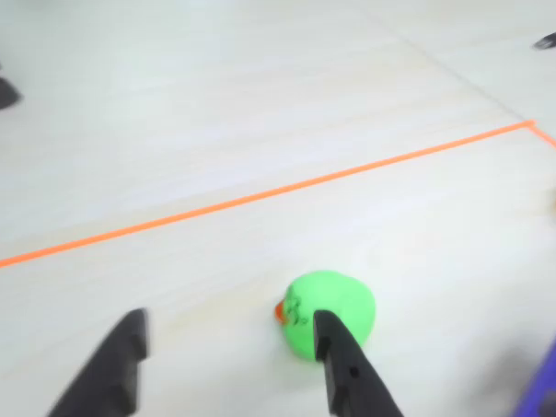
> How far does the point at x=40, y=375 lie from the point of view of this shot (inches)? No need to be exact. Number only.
7
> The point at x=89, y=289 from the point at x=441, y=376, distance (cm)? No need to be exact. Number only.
23
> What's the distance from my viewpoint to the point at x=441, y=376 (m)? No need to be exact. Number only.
0.18
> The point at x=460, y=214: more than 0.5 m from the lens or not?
Nope.
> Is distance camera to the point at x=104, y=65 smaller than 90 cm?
Yep.
